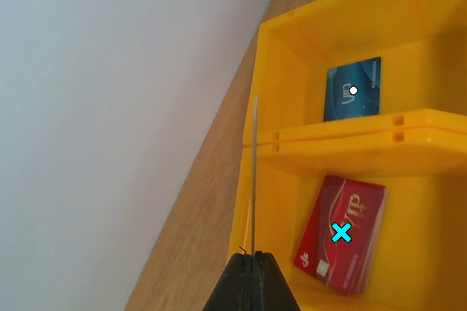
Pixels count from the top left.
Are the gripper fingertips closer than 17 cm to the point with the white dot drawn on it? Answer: No.
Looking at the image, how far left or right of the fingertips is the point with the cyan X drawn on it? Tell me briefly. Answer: 7.1 cm to the right.
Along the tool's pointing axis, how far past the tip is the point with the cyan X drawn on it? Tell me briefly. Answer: 12.9 cm forward.
